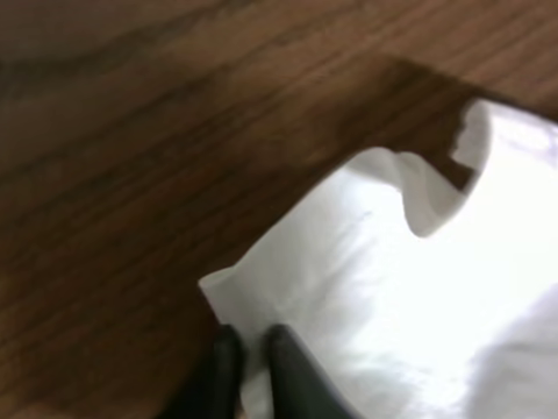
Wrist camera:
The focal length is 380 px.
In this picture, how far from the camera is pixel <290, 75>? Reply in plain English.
The depth is 0.101 m.
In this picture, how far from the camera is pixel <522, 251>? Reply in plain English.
The depth is 0.102 m.
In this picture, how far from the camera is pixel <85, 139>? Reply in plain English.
The depth is 0.097 m.
